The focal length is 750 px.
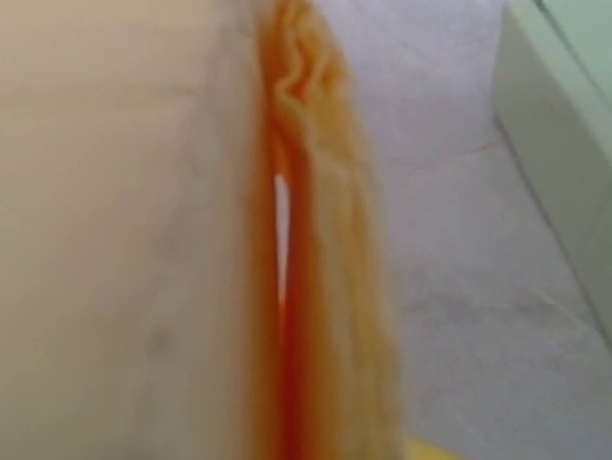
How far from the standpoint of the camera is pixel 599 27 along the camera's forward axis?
156 mm

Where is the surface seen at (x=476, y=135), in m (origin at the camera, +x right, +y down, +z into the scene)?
(0.044, -0.025, 0.195)

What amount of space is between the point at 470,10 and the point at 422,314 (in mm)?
96

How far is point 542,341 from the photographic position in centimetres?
16.7

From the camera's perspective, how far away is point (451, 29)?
21.3cm

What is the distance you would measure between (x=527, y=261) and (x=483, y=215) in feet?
0.049

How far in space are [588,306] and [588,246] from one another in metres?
0.016

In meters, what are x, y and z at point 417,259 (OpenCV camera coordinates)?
(0.026, 0.007, 0.179)

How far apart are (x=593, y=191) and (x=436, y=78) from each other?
68 mm

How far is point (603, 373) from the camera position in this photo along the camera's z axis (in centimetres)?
16.3

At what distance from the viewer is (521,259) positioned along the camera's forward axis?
0.177m

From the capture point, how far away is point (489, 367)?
166 millimetres

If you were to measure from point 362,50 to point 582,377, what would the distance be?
4.13 inches

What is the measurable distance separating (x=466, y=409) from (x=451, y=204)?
0.050 m

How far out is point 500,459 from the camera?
15.7 centimetres

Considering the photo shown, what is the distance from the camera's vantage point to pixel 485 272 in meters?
0.176

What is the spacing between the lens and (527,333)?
6.63 inches

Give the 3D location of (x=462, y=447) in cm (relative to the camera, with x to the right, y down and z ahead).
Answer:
(3.2, 4.4, 15.8)
